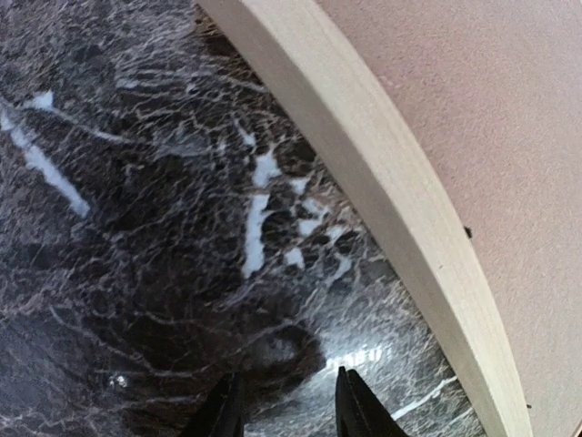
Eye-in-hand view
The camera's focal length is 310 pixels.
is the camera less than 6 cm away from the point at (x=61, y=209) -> no
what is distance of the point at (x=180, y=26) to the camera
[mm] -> roughly 87 mm
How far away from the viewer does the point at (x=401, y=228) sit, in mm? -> roughly 87 mm
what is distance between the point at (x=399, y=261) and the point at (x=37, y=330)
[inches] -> roughly 5.0 in
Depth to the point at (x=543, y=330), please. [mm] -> roughly 115 mm
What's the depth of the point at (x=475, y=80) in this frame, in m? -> roughly 0.099 m
